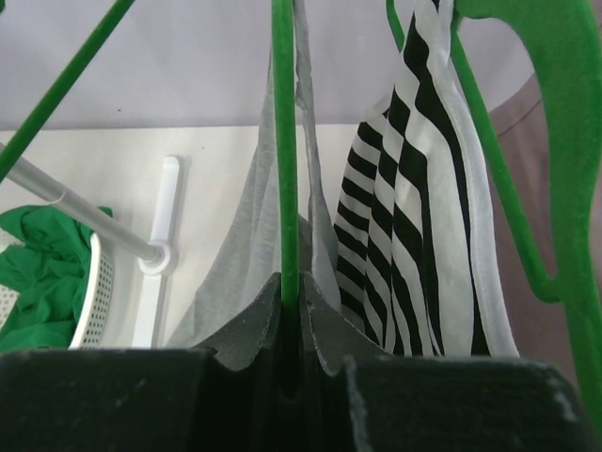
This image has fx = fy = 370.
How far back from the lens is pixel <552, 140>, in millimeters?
It's about 114 mm away.
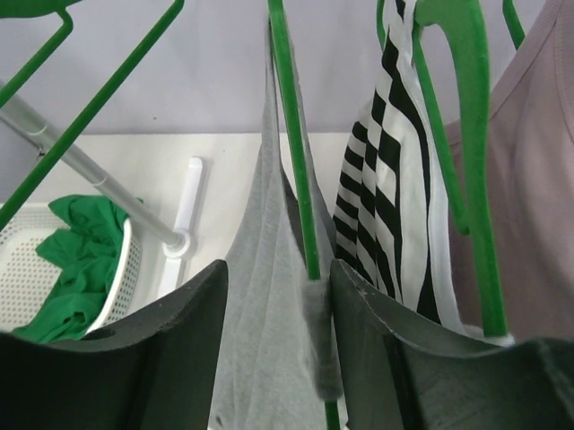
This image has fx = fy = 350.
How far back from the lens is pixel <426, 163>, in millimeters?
It's about 234 mm away.
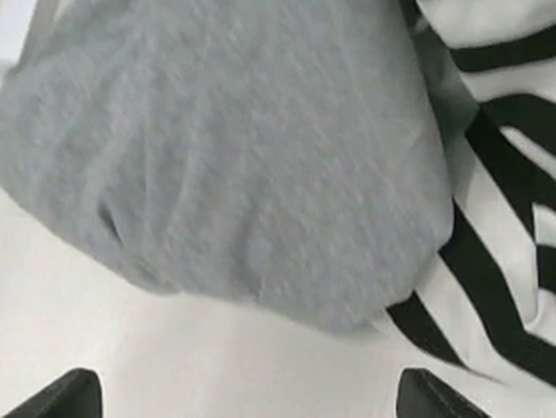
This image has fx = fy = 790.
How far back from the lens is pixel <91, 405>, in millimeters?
It's about 132 mm away.
